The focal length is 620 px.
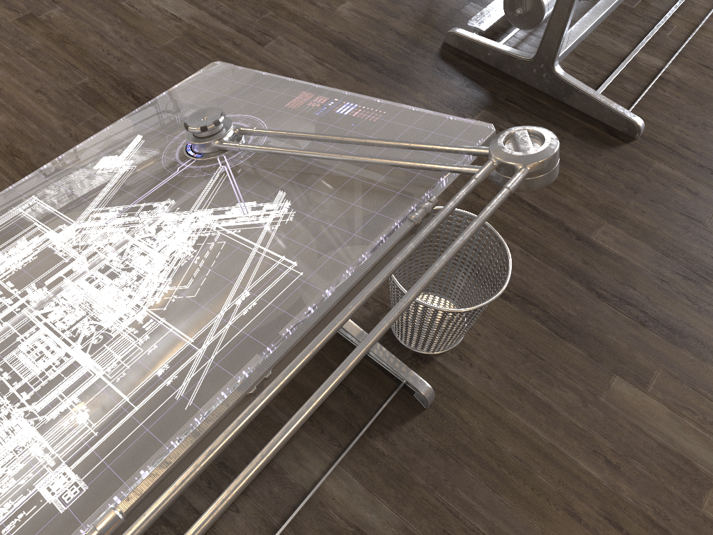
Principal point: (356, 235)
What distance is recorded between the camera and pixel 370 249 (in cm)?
103

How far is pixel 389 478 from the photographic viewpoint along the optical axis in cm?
169

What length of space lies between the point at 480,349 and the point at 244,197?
1048mm

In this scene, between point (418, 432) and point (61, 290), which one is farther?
point (418, 432)

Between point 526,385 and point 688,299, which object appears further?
point 688,299

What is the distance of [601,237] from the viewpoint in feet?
7.37

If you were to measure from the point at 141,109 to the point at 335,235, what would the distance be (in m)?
0.82

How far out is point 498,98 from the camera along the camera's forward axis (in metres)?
2.69

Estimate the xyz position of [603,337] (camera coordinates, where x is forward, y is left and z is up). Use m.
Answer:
(1.99, -0.80, -0.33)

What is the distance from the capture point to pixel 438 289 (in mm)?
2072

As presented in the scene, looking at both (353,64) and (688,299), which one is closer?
(688,299)

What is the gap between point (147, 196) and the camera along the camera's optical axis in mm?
1288

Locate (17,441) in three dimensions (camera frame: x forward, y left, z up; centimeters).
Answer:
(87, 48, -29)

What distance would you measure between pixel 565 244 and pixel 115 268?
161 cm

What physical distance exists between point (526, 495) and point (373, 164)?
3.50ft

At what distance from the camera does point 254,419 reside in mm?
1767

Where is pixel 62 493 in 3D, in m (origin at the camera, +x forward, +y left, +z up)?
(0.79, 0.38, -0.33)

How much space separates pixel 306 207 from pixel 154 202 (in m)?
0.34

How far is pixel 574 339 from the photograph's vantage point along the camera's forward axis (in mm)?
1984

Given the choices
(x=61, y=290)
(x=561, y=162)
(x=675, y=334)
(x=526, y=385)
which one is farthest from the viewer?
(x=561, y=162)

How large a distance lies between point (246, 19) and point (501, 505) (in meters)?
2.36

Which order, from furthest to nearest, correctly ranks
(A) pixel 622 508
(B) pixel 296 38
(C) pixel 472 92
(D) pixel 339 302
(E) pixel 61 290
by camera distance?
1. (B) pixel 296 38
2. (C) pixel 472 92
3. (A) pixel 622 508
4. (E) pixel 61 290
5. (D) pixel 339 302

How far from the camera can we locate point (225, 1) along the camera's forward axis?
9.92 ft
